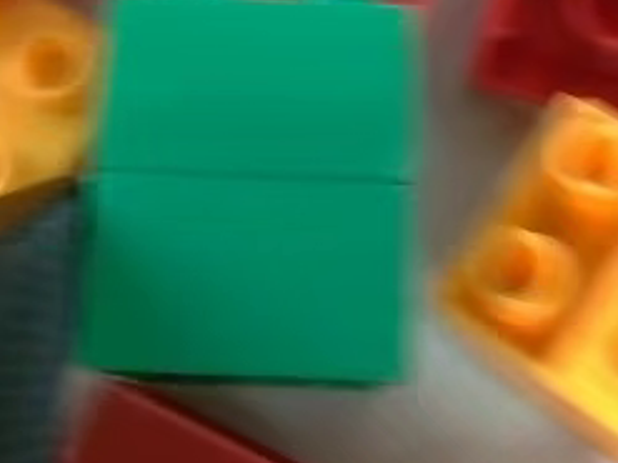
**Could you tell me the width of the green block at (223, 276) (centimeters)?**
1.9

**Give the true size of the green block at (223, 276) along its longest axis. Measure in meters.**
0.031

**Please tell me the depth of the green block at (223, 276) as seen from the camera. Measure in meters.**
0.096

